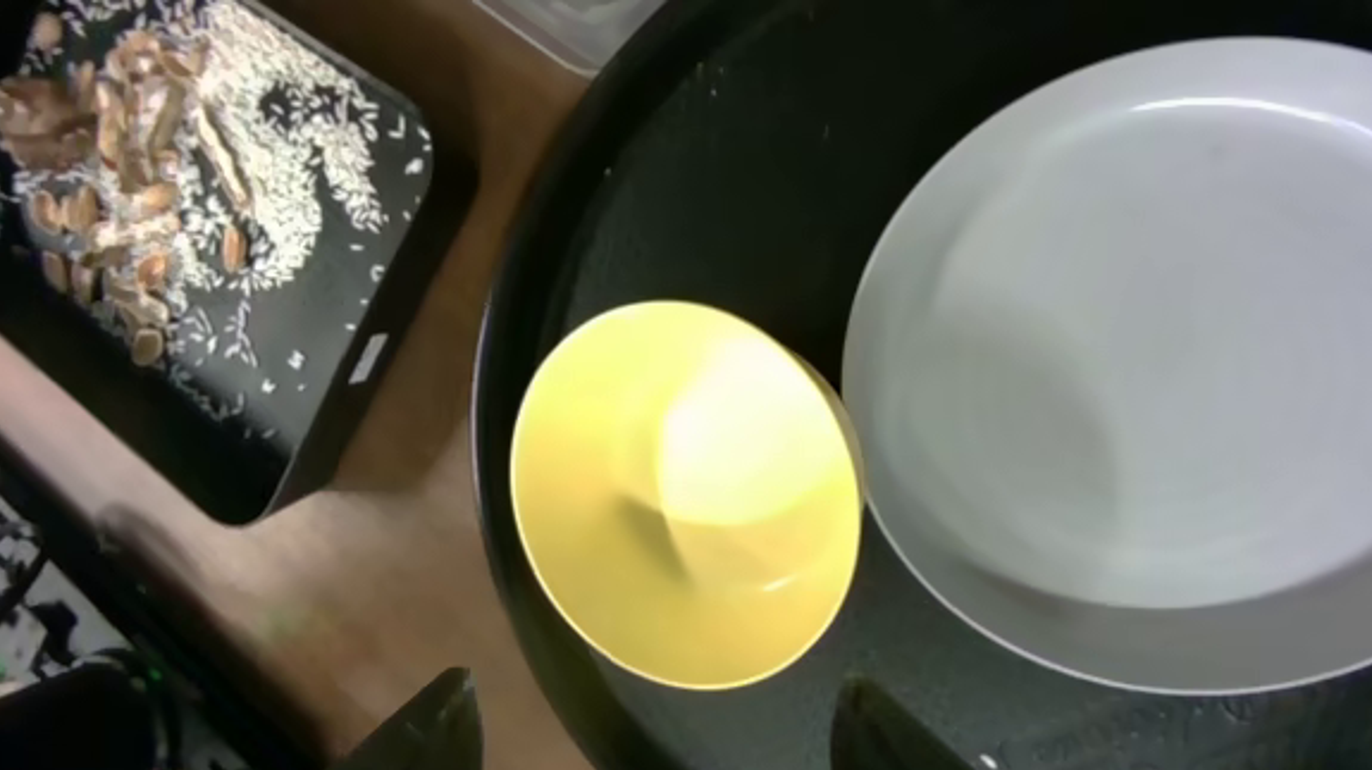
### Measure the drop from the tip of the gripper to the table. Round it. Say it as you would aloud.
Nineteen centimetres.

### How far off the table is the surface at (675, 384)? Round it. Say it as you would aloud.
Two centimetres.

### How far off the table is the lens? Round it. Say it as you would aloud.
Twenty-eight centimetres.

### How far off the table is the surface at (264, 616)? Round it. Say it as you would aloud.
Zero centimetres.

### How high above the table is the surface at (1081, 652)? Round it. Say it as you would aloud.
Two centimetres.

